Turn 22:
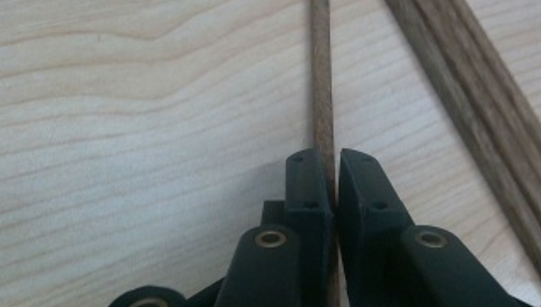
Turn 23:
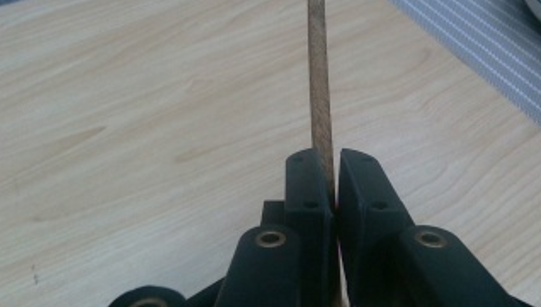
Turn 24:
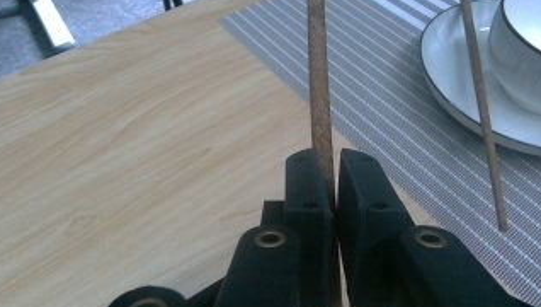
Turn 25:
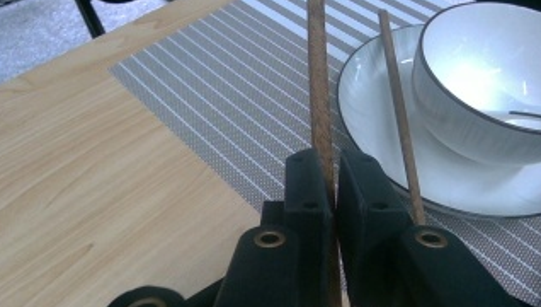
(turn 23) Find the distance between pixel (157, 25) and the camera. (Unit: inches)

13.2

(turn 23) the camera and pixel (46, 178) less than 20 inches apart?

yes

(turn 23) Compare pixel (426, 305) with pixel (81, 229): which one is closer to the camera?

pixel (426, 305)

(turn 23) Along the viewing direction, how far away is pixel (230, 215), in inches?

8.8

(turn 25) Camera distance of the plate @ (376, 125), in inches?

10.4

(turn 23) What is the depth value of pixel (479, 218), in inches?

8.2

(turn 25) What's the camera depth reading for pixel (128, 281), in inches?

8.5

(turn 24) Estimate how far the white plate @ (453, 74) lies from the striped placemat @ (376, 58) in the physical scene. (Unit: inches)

2.7

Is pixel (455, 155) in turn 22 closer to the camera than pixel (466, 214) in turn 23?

yes

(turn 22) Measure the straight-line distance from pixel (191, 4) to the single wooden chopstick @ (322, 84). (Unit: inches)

2.3

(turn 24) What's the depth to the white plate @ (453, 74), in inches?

12.0

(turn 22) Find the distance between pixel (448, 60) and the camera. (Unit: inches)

5.0

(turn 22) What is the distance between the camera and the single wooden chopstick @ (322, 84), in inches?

5.1

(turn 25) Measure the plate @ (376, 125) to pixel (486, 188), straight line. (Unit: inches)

3.3

